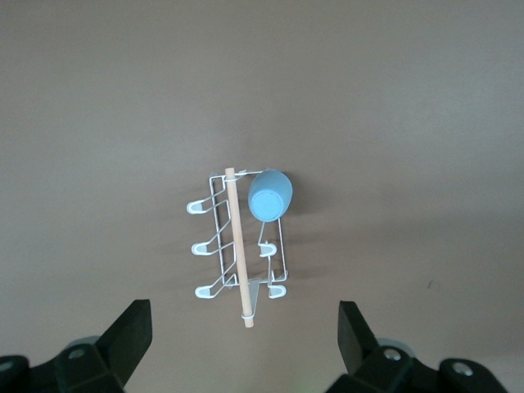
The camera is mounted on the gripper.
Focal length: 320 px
How far ahead of the fingertips, along the approach axis, is the wooden rod near 230,172, in centimetres? No need to be exact. Digits only. 31
how far left right up down to get on the wooden rod near 230,172
(Unit: centimetres) No need to be exact. left 4 / up 8
